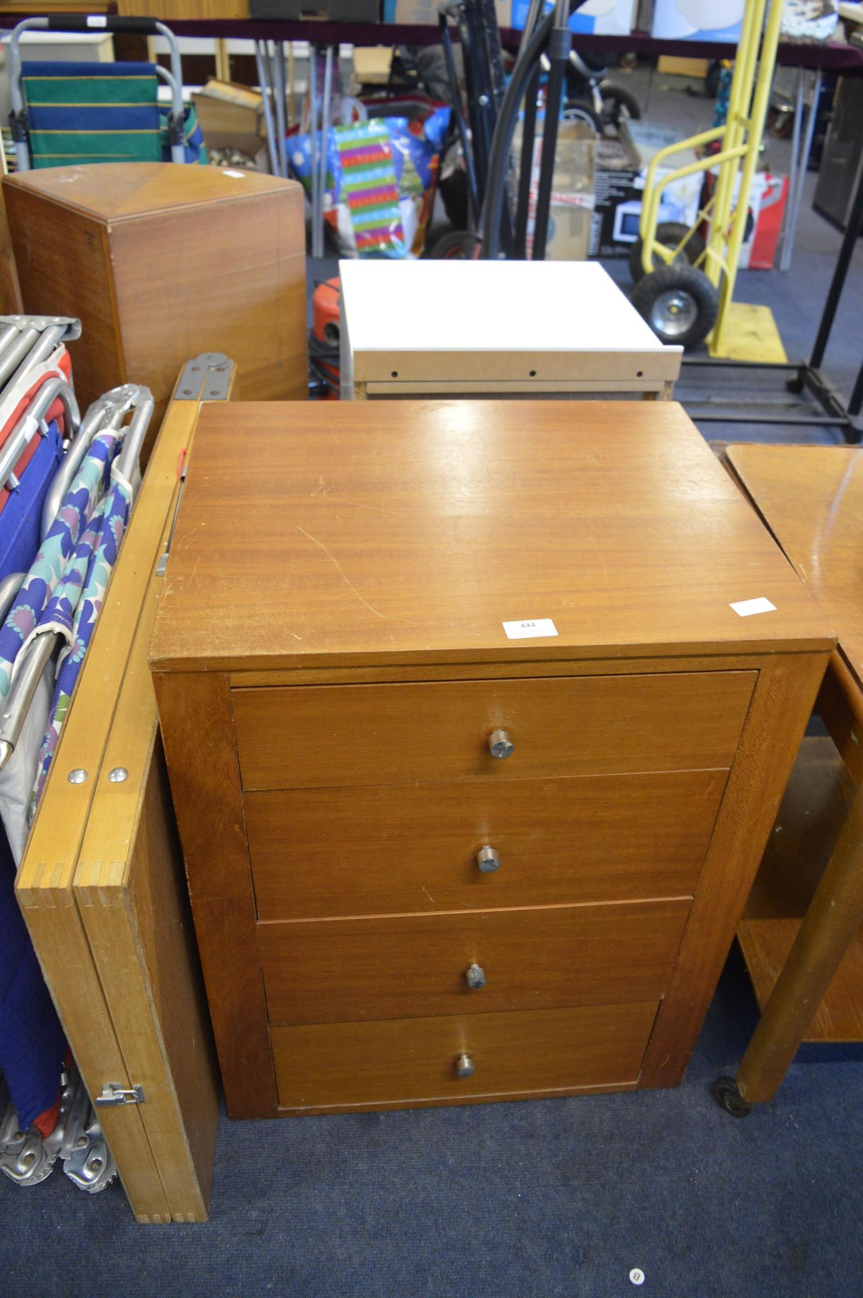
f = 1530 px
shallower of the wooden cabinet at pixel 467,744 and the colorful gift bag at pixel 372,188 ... the wooden cabinet
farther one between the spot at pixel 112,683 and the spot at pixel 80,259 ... the spot at pixel 80,259
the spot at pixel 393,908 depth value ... 1.51 m
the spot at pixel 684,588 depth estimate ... 1.39 m
